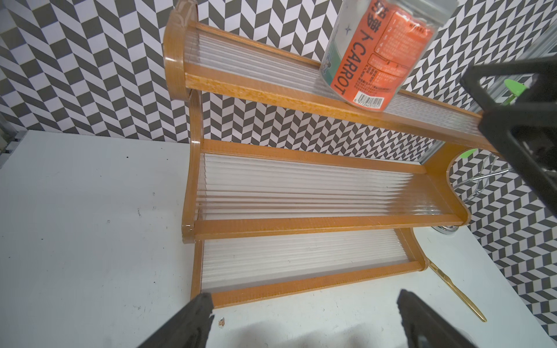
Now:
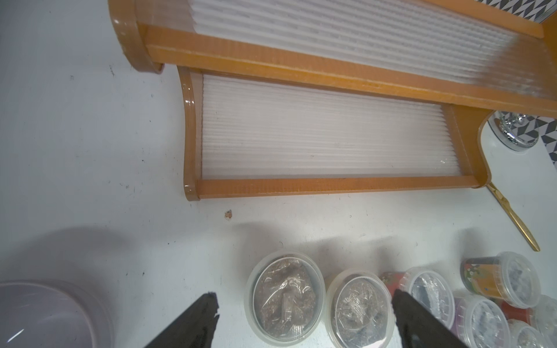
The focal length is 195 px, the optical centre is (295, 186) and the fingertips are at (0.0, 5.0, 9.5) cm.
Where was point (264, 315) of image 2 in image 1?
out of view
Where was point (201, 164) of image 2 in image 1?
[201, 279]
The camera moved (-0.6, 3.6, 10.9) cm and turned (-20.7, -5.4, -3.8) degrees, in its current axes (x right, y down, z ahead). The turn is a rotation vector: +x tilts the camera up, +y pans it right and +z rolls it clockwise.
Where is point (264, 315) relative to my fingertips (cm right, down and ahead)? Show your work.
Match in image 1: out of view, so can't triangulate
Depth by eye ≈ 18.2 cm
Right of the camera ≈ -2.9 cm
Down from the camera ≈ 11.2 cm
From the fingertips = (right, down, depth) − fingertips = (-2.9, 11.2, 18.2) − (0.0, 5.0, 9.5) = (-2.9, 6.2, 8.7) cm
Between the fingers? no
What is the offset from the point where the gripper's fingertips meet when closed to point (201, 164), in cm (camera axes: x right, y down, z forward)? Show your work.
Match in image 1: (201, 279)
Lens distortion: small, but non-square pixels can throw off triangulation
Depth by eye ≈ 25.0 cm
Right of the camera = (x − centre x) × depth ÷ focal length = (201 − 295) × 25.0 ÷ 195 = -12.1 cm
Down from the camera = (y − centre y) × depth ÷ focal length = (164 − 186) × 25.0 ÷ 195 = -2.8 cm
From the fingertips = (right, down, depth) − fingertips = (-12.1, -2.8, 25.0) − (0.0, 5.0, 9.5) = (-12.1, -7.8, 15.5) cm
Between the fingers? no
